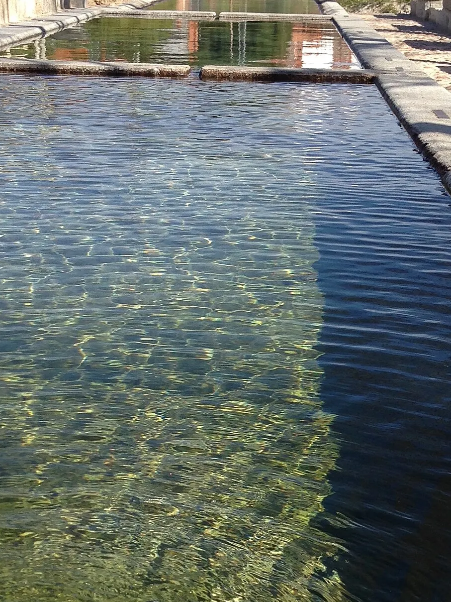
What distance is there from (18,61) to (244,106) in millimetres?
3451

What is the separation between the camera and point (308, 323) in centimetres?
538

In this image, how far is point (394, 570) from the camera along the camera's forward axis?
3275mm

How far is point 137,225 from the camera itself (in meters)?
6.87

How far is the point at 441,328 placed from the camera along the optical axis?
527 cm

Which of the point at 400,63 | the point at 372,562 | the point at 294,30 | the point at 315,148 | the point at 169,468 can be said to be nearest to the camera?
the point at 372,562

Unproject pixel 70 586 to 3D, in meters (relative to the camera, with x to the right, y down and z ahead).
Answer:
(-0.43, 0.79, 3.21)

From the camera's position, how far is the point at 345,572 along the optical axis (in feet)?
10.8

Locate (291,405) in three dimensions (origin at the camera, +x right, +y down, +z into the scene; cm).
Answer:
(25, 40, 446)

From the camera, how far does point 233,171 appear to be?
8.36 m

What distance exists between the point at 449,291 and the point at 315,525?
2503 millimetres

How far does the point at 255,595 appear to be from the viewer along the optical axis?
3.18 m

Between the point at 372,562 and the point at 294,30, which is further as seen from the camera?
the point at 294,30

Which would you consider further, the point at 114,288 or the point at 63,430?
the point at 114,288

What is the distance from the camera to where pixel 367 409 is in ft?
14.5

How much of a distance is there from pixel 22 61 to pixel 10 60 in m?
0.16

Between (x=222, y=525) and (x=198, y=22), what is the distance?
1871 cm

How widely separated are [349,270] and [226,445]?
2.27 meters

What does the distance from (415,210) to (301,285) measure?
175 cm

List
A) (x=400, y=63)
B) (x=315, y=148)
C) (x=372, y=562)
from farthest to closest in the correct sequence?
1. (x=400, y=63)
2. (x=315, y=148)
3. (x=372, y=562)

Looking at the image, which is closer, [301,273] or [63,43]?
[301,273]

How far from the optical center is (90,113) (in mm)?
10755

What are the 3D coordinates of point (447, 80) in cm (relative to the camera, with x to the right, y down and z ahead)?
(257, -252, 1385)
